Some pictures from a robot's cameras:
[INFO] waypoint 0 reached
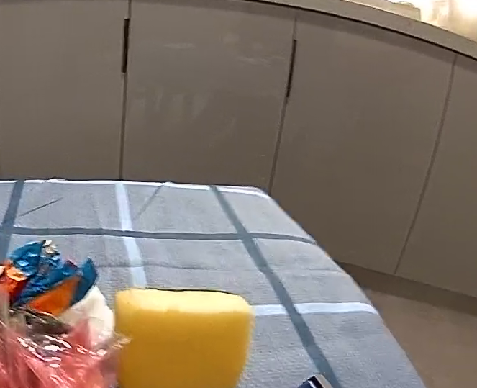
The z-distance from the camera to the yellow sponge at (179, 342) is 8.1 in.
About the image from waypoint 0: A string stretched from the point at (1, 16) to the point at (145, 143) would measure 23.0 in.
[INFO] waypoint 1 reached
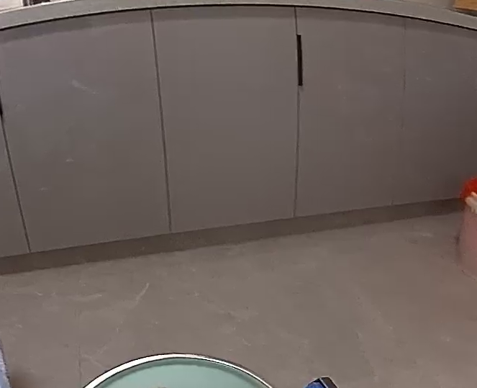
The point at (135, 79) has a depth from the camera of 44.0 in.
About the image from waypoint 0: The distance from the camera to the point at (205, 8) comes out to 41.8 in.
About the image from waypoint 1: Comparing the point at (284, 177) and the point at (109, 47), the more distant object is the point at (284, 177).
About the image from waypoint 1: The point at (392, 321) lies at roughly 42.8 in from the camera.
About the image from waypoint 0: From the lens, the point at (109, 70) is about 45.1 in away.
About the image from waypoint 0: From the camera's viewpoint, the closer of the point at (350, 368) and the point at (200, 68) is the point at (350, 368).
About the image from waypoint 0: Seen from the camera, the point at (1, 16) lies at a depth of 43.5 in.
